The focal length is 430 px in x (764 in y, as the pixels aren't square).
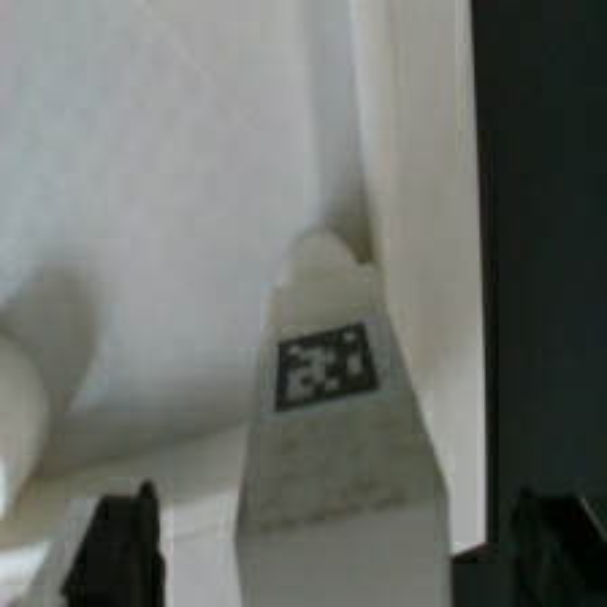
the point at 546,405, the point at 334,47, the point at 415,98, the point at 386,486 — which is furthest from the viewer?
the point at 546,405

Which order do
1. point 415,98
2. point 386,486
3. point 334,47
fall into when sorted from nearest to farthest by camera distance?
point 386,486
point 415,98
point 334,47

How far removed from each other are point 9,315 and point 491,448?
17.3 centimetres

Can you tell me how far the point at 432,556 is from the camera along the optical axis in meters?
0.061

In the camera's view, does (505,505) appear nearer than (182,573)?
No

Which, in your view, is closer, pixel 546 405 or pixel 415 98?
pixel 415 98

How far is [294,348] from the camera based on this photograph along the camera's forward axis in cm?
9.7

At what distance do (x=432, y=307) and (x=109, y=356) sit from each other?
10.7 cm

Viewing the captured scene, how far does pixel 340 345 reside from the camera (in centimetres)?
9.4

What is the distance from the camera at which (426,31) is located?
0.358ft

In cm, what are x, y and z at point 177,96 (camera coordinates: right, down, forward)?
(-4.1, -3.6, 13.4)

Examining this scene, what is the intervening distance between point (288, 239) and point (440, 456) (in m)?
0.062

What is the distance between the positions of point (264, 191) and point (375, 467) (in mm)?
85

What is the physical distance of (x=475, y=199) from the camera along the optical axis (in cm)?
11.7

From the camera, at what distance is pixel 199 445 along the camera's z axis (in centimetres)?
14.8

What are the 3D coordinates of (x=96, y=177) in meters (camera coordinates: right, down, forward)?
(-0.068, -0.022, 0.137)

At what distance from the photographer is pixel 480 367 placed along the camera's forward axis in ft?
0.415

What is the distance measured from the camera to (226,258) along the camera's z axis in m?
0.143

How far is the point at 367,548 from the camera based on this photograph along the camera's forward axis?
6.1 cm

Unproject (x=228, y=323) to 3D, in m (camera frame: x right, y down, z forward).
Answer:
(-0.027, 0.005, 0.147)

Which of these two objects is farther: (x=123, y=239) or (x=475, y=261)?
(x=123, y=239)

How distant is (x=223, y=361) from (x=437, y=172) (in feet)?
0.260

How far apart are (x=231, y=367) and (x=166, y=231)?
34mm
